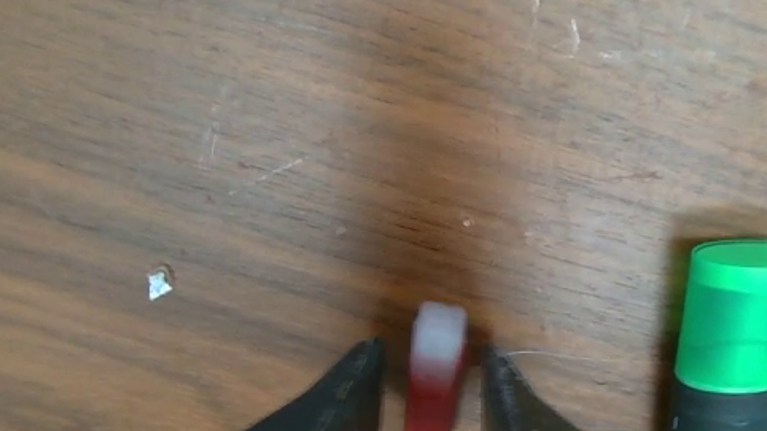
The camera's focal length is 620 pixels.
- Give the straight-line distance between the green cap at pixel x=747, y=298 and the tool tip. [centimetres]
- Close to 7.2 cm.
